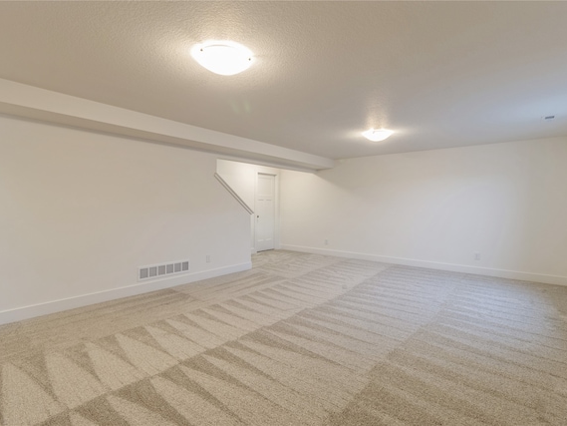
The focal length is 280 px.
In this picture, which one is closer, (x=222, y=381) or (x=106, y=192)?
(x=222, y=381)

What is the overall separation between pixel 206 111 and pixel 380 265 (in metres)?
4.48

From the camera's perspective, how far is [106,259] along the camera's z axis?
11.8 feet

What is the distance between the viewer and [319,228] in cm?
728

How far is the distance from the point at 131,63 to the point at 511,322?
4.48 metres

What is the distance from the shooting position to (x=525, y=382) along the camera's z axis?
77.6 inches

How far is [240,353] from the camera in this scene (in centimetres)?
234

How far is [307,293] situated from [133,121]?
10.5ft

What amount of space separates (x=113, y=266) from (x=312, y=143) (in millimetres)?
3688

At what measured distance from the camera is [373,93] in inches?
109

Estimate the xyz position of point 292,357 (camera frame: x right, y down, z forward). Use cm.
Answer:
(8, 119, 229)

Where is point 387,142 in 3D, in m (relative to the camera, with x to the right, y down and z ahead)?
(1.84, -1.25, 4.88)

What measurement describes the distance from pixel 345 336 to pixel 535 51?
274cm

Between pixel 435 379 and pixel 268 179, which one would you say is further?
pixel 268 179

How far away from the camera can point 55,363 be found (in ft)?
7.14

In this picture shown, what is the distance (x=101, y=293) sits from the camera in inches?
139

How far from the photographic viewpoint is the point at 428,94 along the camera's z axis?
9.07 feet

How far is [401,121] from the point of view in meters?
3.65

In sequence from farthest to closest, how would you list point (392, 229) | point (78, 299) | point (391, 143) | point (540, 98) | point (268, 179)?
point (268, 179) > point (392, 229) > point (391, 143) > point (78, 299) > point (540, 98)

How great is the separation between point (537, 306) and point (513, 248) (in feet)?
5.26

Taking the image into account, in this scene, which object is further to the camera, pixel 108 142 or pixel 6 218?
pixel 108 142

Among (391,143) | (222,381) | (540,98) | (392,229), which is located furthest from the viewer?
(392,229)

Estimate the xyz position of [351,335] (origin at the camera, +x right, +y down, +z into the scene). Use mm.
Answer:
(661, 1191, 2683)
